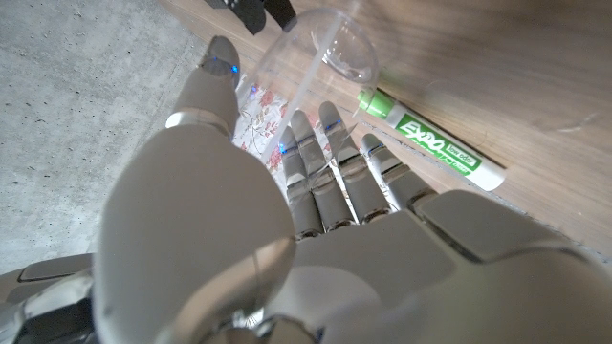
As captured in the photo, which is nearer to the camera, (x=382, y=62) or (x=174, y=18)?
(x=382, y=62)

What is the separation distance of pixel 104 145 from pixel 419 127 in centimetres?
85.2

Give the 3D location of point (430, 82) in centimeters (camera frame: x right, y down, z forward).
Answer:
(7.5, -5.1, 12.4)

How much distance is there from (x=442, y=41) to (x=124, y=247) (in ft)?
0.421

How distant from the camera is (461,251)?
56 millimetres

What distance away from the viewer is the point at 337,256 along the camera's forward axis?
0.061 metres

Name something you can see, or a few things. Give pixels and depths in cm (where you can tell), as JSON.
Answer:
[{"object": "clear dispenser bottle", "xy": [305, 66]}, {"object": "green dry-erase marker", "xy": [432, 151], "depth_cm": 16.9}]

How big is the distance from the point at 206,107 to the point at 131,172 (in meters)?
0.035

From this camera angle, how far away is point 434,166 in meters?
0.267

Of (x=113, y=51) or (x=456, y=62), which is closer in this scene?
(x=456, y=62)

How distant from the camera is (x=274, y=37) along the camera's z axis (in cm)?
22.7

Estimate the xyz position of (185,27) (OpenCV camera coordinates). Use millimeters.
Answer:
(-345, -410, 630)

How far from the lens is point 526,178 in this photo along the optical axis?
0.149m

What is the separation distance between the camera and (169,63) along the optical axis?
654mm

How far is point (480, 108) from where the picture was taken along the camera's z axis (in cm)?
11.5

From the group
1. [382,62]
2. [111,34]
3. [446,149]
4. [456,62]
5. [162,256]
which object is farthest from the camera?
[111,34]

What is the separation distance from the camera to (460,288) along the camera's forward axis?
4.9 centimetres

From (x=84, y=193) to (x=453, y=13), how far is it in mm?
973
